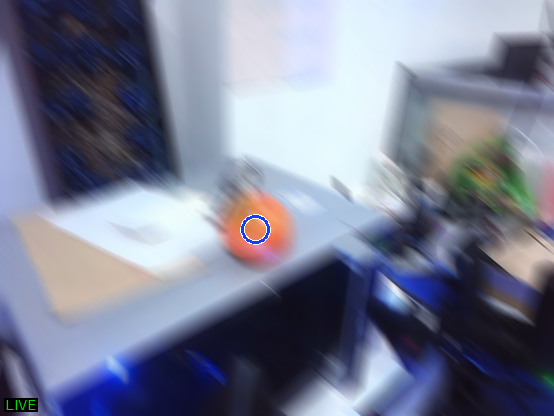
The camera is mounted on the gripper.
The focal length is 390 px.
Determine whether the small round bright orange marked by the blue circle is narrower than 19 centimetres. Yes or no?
Yes
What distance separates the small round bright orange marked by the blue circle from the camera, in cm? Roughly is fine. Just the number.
40
